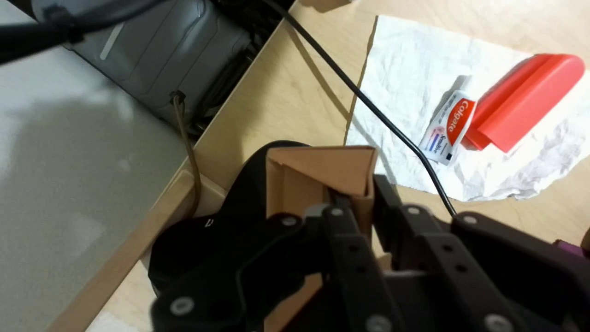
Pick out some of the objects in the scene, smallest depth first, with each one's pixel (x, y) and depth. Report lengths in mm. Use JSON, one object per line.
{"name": "red plastic case", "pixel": [504, 115], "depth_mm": 339}
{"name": "white paper towel", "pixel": [410, 67], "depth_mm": 359}
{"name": "Colgate toothpaste tube", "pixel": [439, 143], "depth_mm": 382}
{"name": "gray suitcase", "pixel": [184, 45], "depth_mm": 879}

